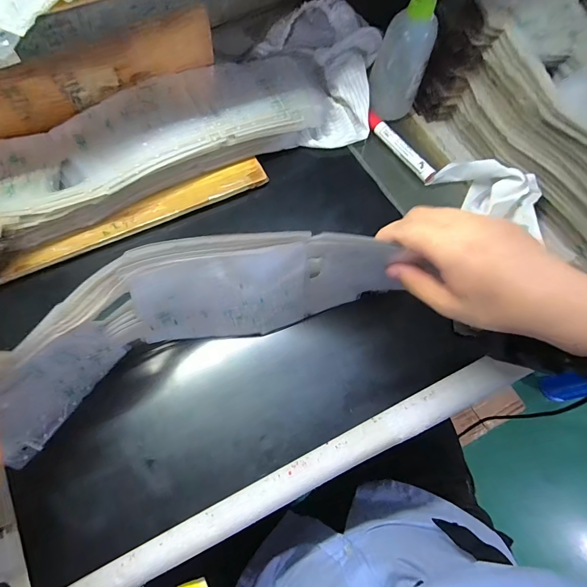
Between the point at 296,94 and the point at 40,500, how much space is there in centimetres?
49.8

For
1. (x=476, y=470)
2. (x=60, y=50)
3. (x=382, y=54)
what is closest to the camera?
(x=60, y=50)

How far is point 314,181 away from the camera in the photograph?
449mm

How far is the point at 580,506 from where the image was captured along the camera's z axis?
3.584 feet

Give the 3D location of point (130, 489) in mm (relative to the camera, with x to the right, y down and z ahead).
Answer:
(-145, 174, 279)

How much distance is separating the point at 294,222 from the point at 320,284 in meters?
0.114

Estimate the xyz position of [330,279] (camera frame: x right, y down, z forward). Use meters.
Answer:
(0.032, -0.012, 0.334)

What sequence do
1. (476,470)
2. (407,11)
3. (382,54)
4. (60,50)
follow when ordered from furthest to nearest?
(476,470) → (382,54) → (407,11) → (60,50)

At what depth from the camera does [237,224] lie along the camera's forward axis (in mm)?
404

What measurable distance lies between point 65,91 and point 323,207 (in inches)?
12.43

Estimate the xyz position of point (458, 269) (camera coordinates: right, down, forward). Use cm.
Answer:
(11.4, -1.5, 25.6)

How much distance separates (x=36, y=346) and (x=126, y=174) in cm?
21.1

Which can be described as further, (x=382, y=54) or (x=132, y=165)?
(x=382, y=54)

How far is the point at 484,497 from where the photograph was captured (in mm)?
1242

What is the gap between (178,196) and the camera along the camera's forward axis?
40.4 cm

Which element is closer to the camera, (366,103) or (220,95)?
(220,95)

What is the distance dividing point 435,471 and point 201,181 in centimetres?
54.1

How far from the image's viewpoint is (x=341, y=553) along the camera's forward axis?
1.189ft

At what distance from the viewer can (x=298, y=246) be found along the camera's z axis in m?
0.287

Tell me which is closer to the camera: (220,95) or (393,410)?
(393,410)

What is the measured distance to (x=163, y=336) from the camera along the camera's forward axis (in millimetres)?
319

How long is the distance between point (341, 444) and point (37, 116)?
1.563 feet

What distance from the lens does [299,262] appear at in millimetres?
298
